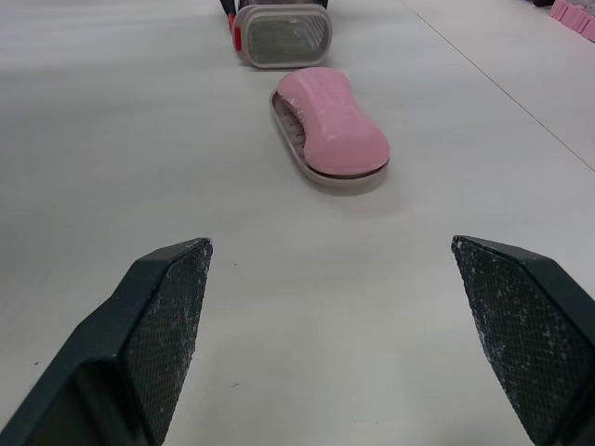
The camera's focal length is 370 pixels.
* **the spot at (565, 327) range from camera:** 6.1 cm
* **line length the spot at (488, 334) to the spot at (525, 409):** 1.7 cm
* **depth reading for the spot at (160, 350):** 6.7 cm
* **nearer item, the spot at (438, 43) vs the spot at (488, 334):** the spot at (488, 334)
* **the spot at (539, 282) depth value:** 6.8 cm
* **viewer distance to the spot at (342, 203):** 22.4 cm
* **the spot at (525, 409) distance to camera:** 7.2 cm
